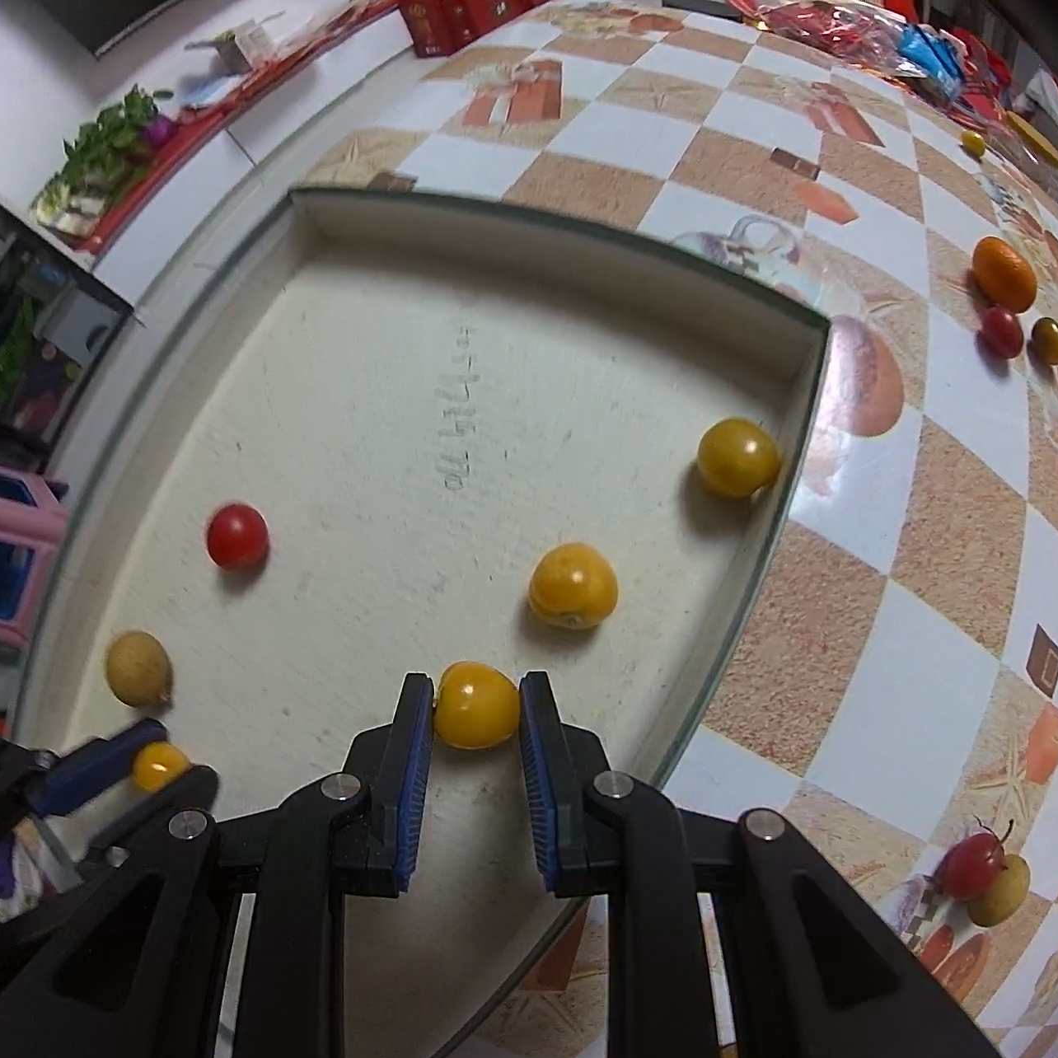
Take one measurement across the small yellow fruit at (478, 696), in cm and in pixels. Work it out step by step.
Physical span ~ 2.1 cm
Opposite edges: (473, 749), (482, 664)
Apparent span = sqrt((482 - 473)**2 + (749 - 664)**2) = 85 px
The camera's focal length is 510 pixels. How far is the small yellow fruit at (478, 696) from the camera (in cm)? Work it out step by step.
Depth = focal length * physical span / apparent span = 510 * 2.1 / 85 = 12.6 cm
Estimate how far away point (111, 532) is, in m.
0.17
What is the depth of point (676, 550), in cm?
13.2
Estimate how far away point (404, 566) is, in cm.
14.8
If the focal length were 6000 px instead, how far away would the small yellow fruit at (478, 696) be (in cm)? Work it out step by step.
Depth = focal length * physical span / apparent span = 6000 * 2.1 / 85 = 148.2 cm
